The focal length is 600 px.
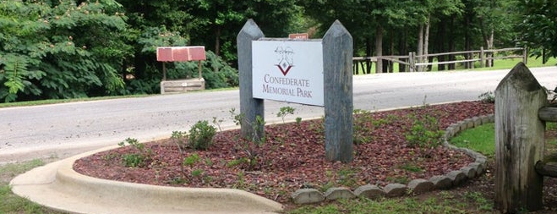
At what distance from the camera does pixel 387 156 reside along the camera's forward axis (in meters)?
6.59

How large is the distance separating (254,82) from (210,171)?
1.78 meters

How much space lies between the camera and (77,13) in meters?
17.8

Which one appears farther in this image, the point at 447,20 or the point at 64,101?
the point at 447,20

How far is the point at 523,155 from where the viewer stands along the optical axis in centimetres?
438

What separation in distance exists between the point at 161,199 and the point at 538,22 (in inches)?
150

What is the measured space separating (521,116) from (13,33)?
15377mm

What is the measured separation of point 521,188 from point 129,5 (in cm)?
1924

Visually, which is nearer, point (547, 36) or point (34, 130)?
point (547, 36)

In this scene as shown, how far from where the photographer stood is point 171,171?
5.83 meters

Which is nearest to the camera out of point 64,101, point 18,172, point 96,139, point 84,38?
point 18,172

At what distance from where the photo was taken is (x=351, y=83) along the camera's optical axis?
20.1ft

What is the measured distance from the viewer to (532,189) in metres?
4.46

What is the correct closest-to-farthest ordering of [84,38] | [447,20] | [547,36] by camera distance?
[547,36] < [84,38] < [447,20]

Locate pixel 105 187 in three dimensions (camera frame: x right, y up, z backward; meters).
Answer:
(-1.57, -0.73, -5.40)

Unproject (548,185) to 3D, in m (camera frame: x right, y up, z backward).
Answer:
(2.47, -0.72, -5.43)

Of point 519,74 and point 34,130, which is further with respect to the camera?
point 34,130

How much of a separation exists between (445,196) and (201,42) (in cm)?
2209

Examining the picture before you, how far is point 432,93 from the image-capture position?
49.4 ft

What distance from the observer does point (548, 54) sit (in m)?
6.35

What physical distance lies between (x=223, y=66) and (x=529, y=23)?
17114 millimetres

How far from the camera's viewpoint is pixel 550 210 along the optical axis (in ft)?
15.3

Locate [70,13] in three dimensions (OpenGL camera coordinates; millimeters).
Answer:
(-6194, 2770, -17732)
